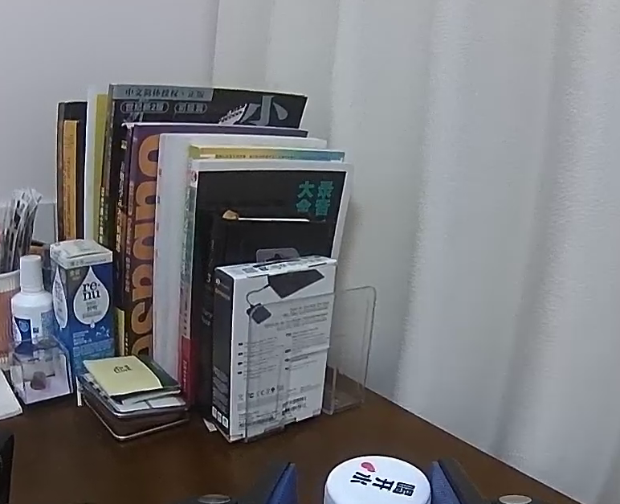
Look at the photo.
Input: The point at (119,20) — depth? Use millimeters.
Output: 773 millimeters.
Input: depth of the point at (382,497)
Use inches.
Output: Estimated at 6.0 inches.
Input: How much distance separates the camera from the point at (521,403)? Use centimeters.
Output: Maybe 50.6 centimeters.
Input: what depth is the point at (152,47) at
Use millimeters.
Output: The camera is 811 millimeters from the point at (152,47).
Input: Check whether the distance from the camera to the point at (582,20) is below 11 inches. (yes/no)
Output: No.
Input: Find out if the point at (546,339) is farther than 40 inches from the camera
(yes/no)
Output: No.
